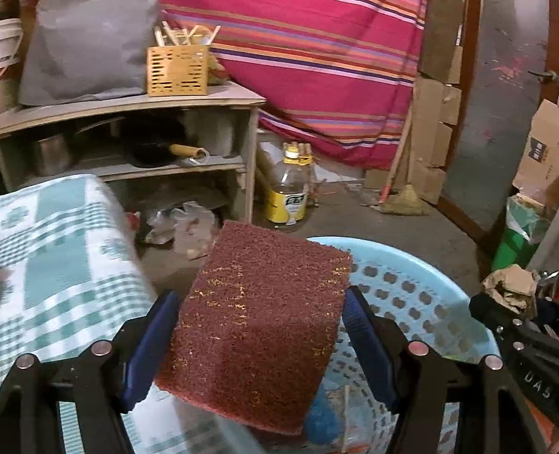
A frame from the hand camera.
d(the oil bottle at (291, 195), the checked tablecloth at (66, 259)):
890 mm
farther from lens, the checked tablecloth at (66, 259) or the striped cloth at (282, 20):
the striped cloth
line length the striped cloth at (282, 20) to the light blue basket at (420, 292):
1027 mm
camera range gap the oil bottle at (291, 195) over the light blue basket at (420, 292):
791 mm
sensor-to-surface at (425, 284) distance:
266 mm
